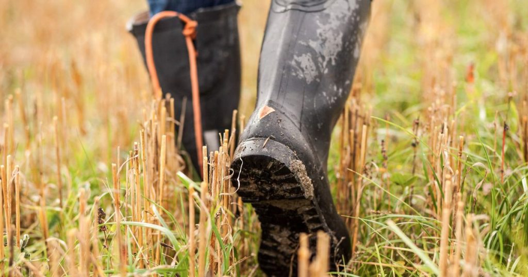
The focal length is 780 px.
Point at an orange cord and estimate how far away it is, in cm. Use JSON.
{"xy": [192, 64], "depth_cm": 109.6}
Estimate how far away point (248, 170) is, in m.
0.805
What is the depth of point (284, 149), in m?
0.808
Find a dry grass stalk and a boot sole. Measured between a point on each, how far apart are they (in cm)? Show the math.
Dry grass stalk: at (359, 189), depth ≈ 93.6 cm
Boot sole: at (278, 201), depth ≈ 83.6 cm
Gap across the image ≈ 10.0 cm
Depth gap = 93.6 - 83.6 = 10.0 cm
Straight-line distance = √(gap across the image² + depth gap²) = √(10.0² + 10.0²) = 14.1 cm
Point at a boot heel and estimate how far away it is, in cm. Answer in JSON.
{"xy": [269, 173], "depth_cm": 80.1}
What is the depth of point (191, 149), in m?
1.139
